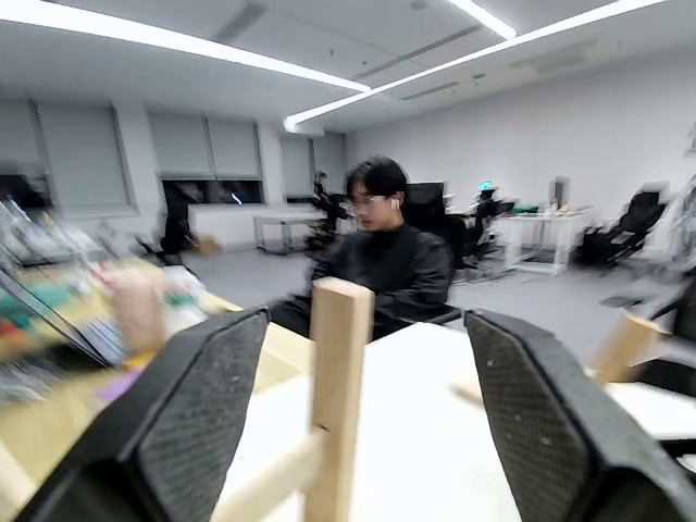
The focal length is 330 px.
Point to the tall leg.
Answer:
(338, 370)

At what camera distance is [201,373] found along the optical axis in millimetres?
64

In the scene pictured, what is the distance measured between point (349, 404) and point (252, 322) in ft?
0.389

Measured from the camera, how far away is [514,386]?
68 millimetres

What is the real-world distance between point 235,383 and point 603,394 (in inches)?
2.92

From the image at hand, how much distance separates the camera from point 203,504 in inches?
2.51

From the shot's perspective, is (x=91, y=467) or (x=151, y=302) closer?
(x=91, y=467)

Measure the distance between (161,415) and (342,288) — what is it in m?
0.134

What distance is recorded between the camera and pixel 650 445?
0.048 meters

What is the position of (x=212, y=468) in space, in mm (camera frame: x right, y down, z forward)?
(-30, 37, 67)

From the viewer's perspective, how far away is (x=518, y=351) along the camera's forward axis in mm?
67

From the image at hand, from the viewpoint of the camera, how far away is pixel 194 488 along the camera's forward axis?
0.061 m

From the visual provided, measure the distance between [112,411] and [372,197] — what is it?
0.943 metres

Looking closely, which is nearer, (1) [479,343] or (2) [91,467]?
(2) [91,467]

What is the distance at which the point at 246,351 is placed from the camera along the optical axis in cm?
8.3

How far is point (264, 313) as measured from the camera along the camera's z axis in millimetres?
96

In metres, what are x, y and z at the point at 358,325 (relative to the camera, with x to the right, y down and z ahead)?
(0.000, 0.022, 0.180)

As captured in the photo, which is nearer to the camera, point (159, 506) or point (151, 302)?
point (159, 506)
